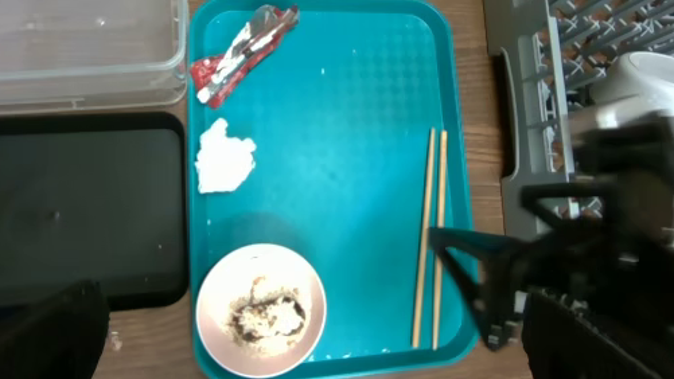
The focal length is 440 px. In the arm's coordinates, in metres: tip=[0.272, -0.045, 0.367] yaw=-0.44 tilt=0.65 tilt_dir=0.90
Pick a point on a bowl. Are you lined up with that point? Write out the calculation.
Bowl: pixel (267, 261)
Where the gripper would land if lowered straight down: (254, 244)
Offset right in the image ≈ 0.013 m
Offset up in the image ≈ -0.017 m
Image right, in the arm's axes = (cos(yaw), sin(yaw)) = (cos(-0.44), sin(-0.44)) = (0.905, -0.426)
Image up, in the arm's axes = (-sin(yaw), cos(yaw)) = (0.426, 0.905)
Move = offset right × image right + offset up × image up = 0.013 × (0.905, -0.426) + (-0.017) × (0.426, 0.905) = (0.005, -0.021) m
Goal = tip + move = (0.272, -0.045) + (0.005, -0.021) = (0.277, -0.066) m
Distance to move = √(0.005² + (-0.021)²) = 0.022 m
Lined up (within 0.02 m)? 0.022 ≥ 0.02, so no
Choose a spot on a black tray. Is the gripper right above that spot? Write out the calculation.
Black tray: pixel (36, 206)
Where the gripper would land if lowered straight down: (254, 244)
Offset right in the image ≈ -0.215 m
Offset up in the image ≈ 0.034 m
Image right, in the arm's axes = (cos(yaw), sin(yaw)) = (cos(-0.44), sin(-0.44)) = (0.905, -0.426)
Image up, in the arm's axes = (-sin(yaw), cos(yaw)) = (0.426, 0.905)
Move = offset right × image right + offset up × image up = -0.215 × (0.905, -0.426) + 0.034 × (0.426, 0.905) = (-0.180, 0.122) m
Goal = tip + move = (0.272, -0.045) + (-0.180, 0.122) = (0.092, 0.077) m
Distance to move = √((-0.180)² + 0.122²) = 0.217 m
Lined up (within 0.02 m)? 0.217 ≥ 0.02, so no
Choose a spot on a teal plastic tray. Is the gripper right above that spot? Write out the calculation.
Teal plastic tray: pixel (341, 101)
Where the gripper would land if lowered straight down: (254, 244)
Offset right in the image ≈ 0.092 m
Offset up in the image ≈ 0.158 m
Image right, in the arm's axes = (cos(yaw), sin(yaw)) = (cos(-0.44), sin(-0.44)) = (0.905, -0.426)
Image up, in the arm's axes = (-sin(yaw), cos(yaw)) = (0.426, 0.905)
Move = offset right × image right + offset up × image up = 0.092 × (0.905, -0.426) + 0.158 × (0.426, 0.905) = (0.151, 0.104) m
Goal = tip + move = (0.272, -0.045) + (0.151, 0.104) = (0.423, 0.059) m
Distance to move = √(0.151² + 0.104²) = 0.183 m
Lined up (within 0.02 m)? 0.183 ≥ 0.02, so no
